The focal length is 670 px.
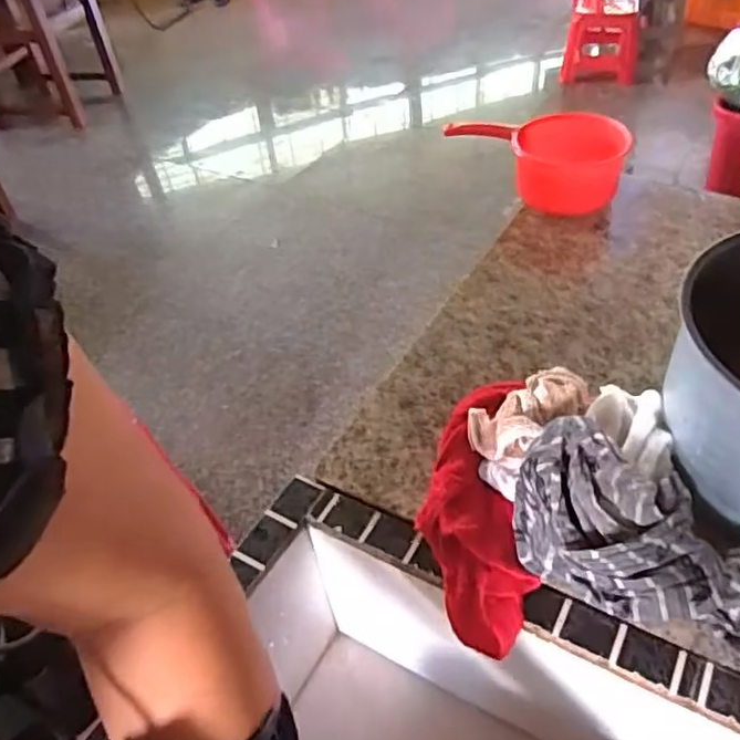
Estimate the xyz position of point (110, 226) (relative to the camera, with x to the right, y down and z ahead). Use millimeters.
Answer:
(-934, -519, 2462)

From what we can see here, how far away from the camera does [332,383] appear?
1726mm

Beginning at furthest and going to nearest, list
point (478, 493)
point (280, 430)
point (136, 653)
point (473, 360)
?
1. point (280, 430)
2. point (473, 360)
3. point (478, 493)
4. point (136, 653)

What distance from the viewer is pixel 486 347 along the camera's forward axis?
68.4 centimetres

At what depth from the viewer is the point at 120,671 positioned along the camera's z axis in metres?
0.30

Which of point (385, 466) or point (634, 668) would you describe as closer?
point (634, 668)

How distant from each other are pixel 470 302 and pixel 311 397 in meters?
1.00

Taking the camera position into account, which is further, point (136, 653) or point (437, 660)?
point (437, 660)

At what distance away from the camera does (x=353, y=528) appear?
55.0cm

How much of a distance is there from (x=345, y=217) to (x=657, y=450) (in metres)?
1.96

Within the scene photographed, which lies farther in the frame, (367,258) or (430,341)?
(367,258)

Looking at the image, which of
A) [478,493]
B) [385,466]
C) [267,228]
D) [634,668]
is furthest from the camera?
[267,228]

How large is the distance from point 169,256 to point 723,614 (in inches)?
86.61

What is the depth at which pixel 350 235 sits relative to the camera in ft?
7.35

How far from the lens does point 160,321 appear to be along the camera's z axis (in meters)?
1.92

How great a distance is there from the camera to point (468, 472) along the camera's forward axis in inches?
21.14

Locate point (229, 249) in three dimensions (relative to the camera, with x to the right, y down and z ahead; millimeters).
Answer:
(-480, -414, 2327)

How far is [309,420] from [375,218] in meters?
0.96

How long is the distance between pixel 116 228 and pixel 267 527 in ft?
7.12

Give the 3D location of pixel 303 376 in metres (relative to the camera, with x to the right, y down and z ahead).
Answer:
(-0.170, 0.017, 1.749)

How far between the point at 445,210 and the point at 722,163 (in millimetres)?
1119

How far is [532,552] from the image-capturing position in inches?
19.13

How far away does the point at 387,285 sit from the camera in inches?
79.32
